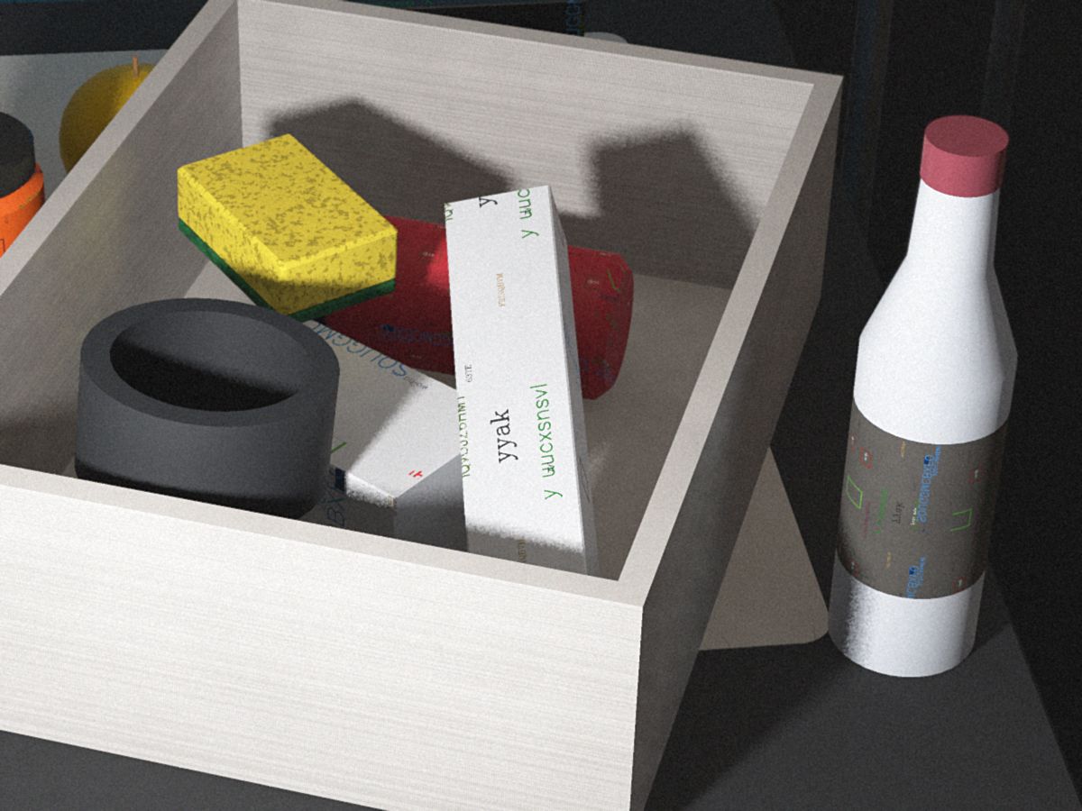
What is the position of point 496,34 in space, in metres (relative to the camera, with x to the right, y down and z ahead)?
(-0.021, -0.172, 1.309)

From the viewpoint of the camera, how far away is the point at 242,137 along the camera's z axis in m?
1.376

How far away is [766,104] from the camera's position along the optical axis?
4.236 ft

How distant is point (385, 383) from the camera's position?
3.767ft

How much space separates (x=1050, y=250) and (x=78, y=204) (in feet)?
5.085

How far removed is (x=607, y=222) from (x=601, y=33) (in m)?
0.252

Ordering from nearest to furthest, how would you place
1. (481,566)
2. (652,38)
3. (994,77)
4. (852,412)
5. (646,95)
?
(481,566), (852,412), (646,95), (652,38), (994,77)

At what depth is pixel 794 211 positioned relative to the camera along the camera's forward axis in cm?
119.5

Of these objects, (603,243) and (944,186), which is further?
(603,243)

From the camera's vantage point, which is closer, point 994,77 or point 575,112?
point 575,112

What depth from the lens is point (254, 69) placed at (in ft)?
4.440

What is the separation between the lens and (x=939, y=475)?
3.507 ft

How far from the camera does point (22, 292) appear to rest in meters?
1.137

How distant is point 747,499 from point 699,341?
0.129 metres

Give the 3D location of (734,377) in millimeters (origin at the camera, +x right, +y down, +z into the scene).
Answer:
(75, -11, 1098)

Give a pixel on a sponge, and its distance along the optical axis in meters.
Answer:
(287, 229), 1.180 meters

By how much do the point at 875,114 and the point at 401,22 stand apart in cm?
104.7

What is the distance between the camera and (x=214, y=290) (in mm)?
1338
